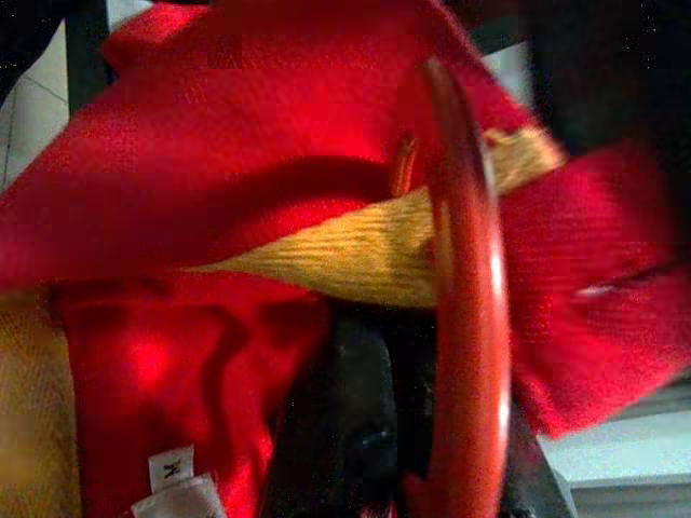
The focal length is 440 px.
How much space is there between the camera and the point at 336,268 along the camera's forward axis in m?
0.07

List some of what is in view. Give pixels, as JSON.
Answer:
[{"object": "glossy red hanger bar", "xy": [463, 323]}]

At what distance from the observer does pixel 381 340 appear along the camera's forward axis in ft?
0.21

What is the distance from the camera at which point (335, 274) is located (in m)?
0.07
